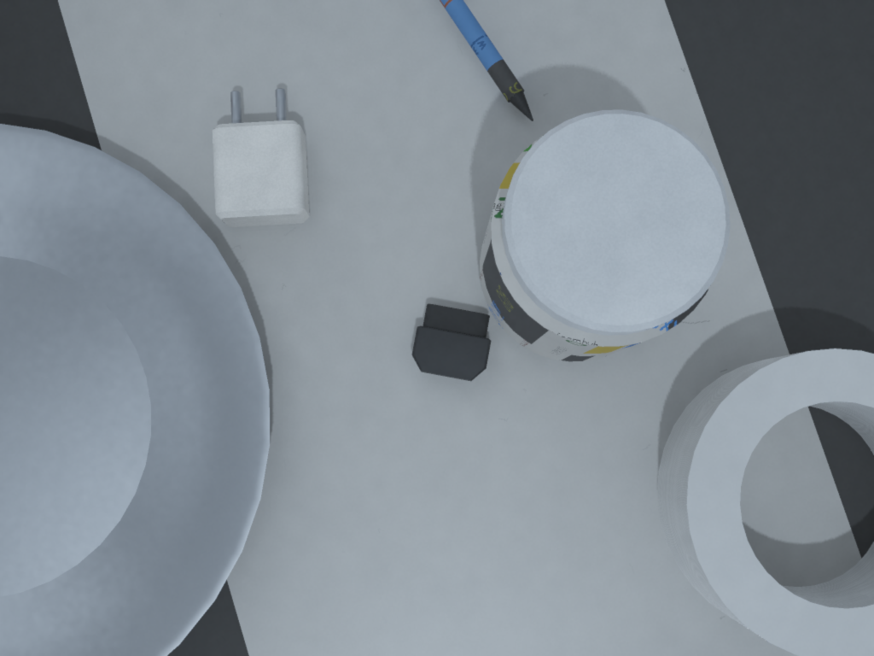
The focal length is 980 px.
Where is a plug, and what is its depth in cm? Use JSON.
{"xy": [260, 169], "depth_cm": 40.0}
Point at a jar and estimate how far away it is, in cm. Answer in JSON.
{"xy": [603, 236], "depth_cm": 31.4}
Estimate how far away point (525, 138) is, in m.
0.43
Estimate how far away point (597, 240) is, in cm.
31.4
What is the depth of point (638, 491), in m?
0.41
